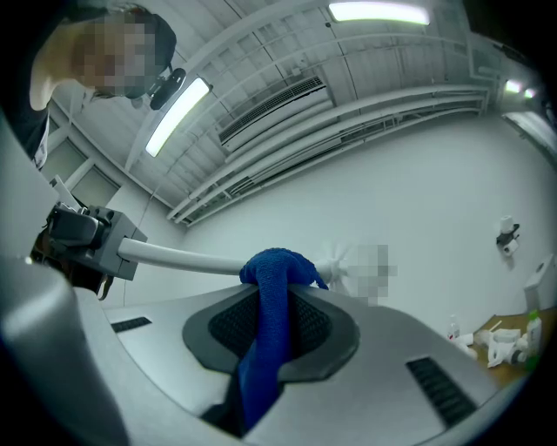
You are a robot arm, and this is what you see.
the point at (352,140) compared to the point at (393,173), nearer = point at (393,173)
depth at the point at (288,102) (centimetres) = 102.6
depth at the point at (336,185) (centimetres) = 118.8
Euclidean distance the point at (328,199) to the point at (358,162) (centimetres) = 56.5
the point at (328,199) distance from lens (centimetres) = 115.6
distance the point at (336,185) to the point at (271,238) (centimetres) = 81.2
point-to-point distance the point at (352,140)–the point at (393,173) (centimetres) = 68.1
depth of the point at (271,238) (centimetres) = 125.7
